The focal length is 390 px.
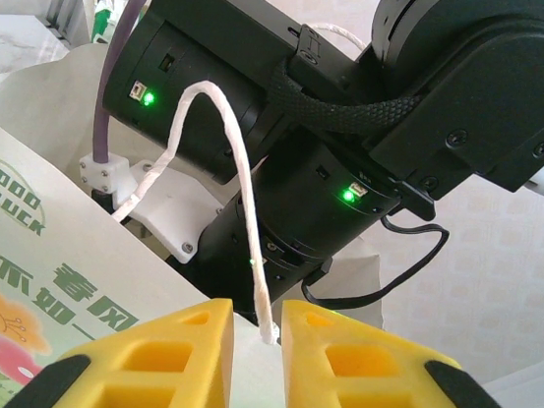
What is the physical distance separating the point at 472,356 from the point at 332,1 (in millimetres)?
602

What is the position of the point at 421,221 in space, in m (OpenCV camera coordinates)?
(0.227, 0.027, 0.594)

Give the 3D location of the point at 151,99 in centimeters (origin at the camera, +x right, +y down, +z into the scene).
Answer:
(-4.4, -3.8, 13.6)

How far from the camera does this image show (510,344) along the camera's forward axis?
24.50 inches

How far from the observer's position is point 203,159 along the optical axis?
14.9 cm

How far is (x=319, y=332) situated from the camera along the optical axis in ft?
0.240

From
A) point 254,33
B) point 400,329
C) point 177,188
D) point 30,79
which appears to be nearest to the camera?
point 254,33

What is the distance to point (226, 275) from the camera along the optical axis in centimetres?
18.7

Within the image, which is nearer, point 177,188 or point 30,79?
point 30,79

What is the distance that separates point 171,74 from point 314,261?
9.8 cm

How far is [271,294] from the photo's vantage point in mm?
184

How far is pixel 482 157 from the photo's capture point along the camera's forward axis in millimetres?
120

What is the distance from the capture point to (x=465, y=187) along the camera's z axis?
55.3cm

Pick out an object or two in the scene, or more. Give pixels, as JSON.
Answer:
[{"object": "cord handle", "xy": [242, 170]}]

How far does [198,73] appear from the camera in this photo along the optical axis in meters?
0.134

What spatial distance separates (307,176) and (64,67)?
0.131m

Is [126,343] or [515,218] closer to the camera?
[126,343]

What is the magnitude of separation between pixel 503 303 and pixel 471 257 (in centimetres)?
9.0
